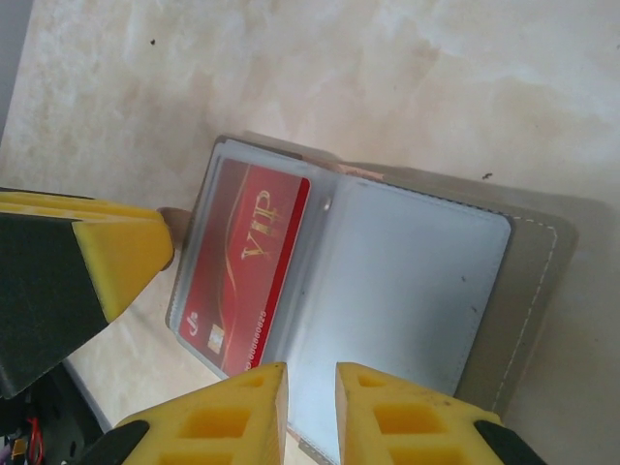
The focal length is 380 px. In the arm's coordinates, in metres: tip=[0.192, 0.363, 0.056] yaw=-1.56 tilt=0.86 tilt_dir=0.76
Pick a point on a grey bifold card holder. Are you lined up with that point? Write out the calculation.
Grey bifold card holder: pixel (420, 280)
Spot straight below the gripper: (379, 360)
Offset right in the image ≈ 0.014 m
Offset up in the image ≈ 0.025 m
Image right, in the arm's axes = (cos(yaw), sin(yaw)) = (cos(-1.56), sin(-1.56)) = (0.011, -1.000)
Image up, in the arm's axes = (-sin(yaw), cos(yaw)) = (1.000, 0.011)
Move = offset right × image right + offset up × image up = 0.014 × (0.011, -1.000) + 0.025 × (1.000, 0.011) = (0.025, -0.014) m
New position = tip + move = (0.192, 0.363) + (0.025, -0.014) = (0.217, 0.349) m
Length of the move = √(0.025² + (-0.014)²) = 0.029 m
Lined up (within 0.02 m)? 0.029 ≥ 0.02, so no
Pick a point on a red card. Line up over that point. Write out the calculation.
Red card: pixel (259, 202)
Spot straight below the gripper: (379, 360)
Offset right in the image ≈ -0.048 m
Offset up in the image ≈ 0.057 m
Image right, in the arm's axes = (cos(yaw), sin(yaw)) = (cos(-1.56), sin(-1.56)) = (0.011, -1.000)
Image up, in the arm's axes = (-sin(yaw), cos(yaw)) = (1.000, 0.011)
Move = offset right × image right + offset up × image up = -0.048 × (0.011, -1.000) + 0.057 × (1.000, 0.011) = (0.056, 0.049) m
New position = tip + move = (0.192, 0.363) + (0.056, 0.049) = (0.248, 0.412) m
Length of the move = √(0.056² + 0.049²) = 0.074 m
Lined up before moving (within 0.02 m)? 0.074 ≥ 0.02, so no
